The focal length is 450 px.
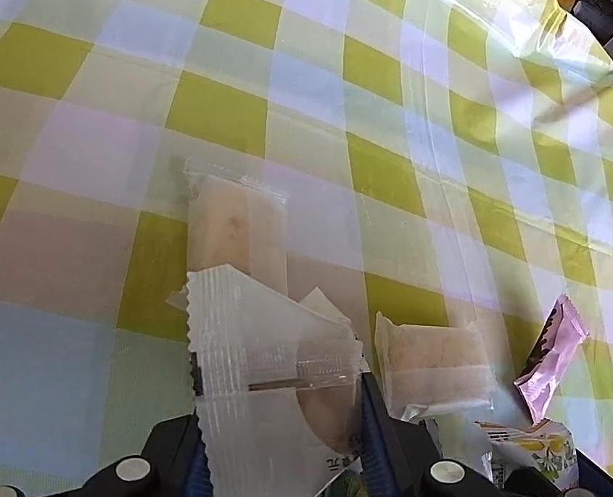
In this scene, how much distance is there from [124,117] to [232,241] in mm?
96

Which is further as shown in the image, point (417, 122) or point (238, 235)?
point (417, 122)

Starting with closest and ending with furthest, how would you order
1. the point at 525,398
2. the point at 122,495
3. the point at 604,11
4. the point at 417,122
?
the point at 122,495 → the point at 525,398 → the point at 417,122 → the point at 604,11

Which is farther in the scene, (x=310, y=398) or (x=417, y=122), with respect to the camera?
(x=417, y=122)

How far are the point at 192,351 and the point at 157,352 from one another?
68 millimetres

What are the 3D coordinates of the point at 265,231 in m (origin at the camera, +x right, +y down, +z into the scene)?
(-0.017, -0.007, 0.183)

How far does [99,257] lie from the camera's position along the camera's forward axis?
0.530 feet

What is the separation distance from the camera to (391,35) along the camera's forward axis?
36.5cm

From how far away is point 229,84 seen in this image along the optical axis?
0.26 m

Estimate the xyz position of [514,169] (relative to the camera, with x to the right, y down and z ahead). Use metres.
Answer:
(0.195, -0.076, 0.383)

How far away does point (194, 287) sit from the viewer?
0.10 meters

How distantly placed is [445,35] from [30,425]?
1.493 ft

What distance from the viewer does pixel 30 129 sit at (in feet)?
0.57

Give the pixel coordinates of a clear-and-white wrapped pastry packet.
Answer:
(268,395)

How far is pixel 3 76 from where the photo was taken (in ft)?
0.59

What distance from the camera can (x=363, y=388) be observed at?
0.344ft

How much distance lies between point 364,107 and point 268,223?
168 mm

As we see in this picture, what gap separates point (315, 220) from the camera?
23.0 centimetres
